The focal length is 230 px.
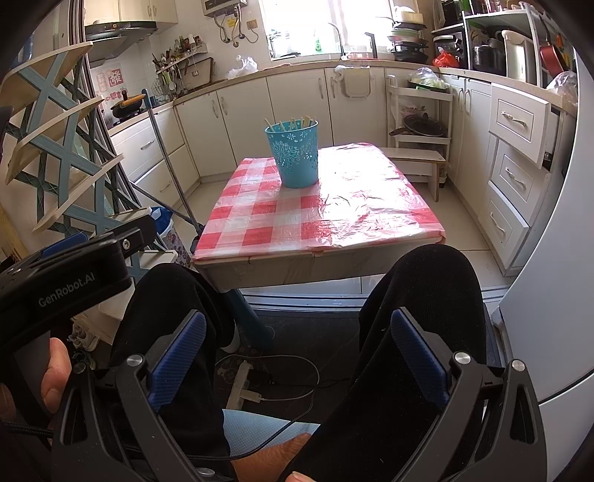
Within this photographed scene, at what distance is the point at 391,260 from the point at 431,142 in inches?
43.06

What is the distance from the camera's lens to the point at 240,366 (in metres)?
0.660

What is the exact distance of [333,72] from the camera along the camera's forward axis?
1.078 m

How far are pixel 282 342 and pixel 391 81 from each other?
1.379m

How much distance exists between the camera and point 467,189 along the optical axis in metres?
0.963

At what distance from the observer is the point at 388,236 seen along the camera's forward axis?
38.8 centimetres

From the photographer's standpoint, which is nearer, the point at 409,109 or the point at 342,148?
the point at 342,148

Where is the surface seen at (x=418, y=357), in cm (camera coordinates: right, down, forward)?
(5.1, 4.7, 8.0)

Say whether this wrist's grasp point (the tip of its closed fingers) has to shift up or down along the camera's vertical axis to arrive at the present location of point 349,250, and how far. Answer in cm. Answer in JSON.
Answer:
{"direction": "up", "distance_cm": 3.3}

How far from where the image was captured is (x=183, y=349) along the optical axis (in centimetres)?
8.6

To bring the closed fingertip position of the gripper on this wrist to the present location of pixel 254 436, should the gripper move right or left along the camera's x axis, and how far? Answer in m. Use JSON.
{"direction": "left", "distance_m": 0.065}

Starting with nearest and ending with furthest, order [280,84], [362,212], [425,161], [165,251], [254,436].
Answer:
[254,436], [362,212], [165,251], [425,161], [280,84]

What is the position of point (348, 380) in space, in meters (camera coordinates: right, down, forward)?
(0.147, 0.389, 0.584)

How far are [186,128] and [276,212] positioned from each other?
150.9 cm

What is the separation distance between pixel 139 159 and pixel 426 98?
183.1 centimetres

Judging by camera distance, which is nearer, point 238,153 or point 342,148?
point 342,148

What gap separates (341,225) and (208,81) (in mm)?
1964

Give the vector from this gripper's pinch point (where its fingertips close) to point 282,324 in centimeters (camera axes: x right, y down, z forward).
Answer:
(-5.7, 23.1, 64.2)

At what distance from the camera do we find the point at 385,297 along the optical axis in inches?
9.30

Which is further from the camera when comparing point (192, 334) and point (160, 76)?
point (160, 76)

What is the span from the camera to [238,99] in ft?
4.180

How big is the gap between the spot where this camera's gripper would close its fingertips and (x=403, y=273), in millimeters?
151

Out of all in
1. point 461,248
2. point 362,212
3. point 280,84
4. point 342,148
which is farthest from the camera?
point 280,84

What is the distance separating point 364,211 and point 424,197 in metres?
0.964

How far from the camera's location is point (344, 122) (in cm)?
131.4

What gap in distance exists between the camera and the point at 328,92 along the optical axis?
3.874 ft

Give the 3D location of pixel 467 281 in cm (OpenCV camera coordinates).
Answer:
(17.4, 3.4, 18.6)
